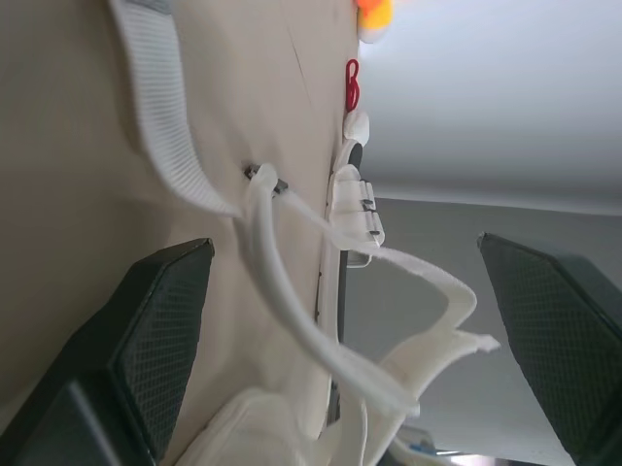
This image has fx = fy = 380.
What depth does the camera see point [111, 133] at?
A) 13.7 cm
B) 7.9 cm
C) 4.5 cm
B)
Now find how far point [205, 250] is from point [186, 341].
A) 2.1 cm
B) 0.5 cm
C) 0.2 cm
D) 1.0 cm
A)
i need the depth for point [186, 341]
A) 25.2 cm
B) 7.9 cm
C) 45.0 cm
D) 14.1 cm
B)
